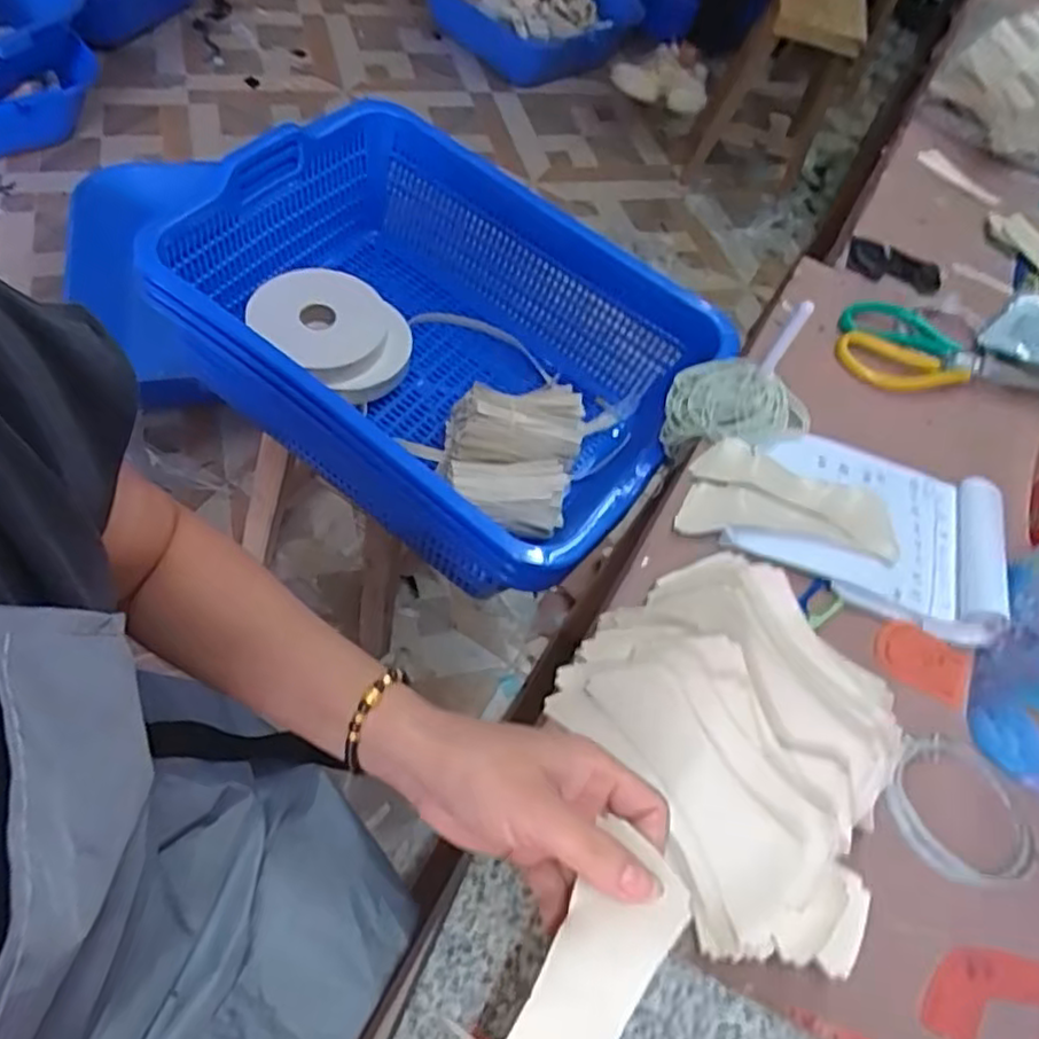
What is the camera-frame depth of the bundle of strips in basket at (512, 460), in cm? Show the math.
Edge pixels: (544, 386), (544, 538)
True span across the line of sight ≈ 15.9 cm
Span in pixels = 538 - 386 = 152 px
Focal length ≈ 770 px
Distance from the camera = focal length * true span / span in pixels = 770 * 15.9 / 152 = 80.5 cm
